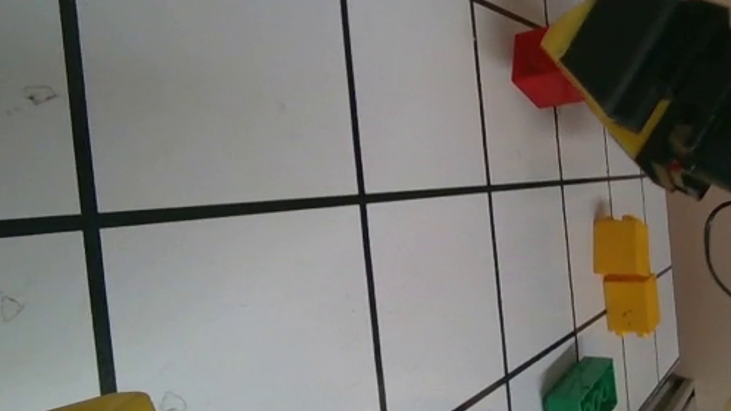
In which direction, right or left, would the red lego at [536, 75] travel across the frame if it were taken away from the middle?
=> Right
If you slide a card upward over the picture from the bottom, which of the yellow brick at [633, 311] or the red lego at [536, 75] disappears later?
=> The red lego
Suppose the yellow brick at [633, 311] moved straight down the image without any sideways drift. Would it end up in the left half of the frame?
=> No
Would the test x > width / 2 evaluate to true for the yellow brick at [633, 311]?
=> Yes
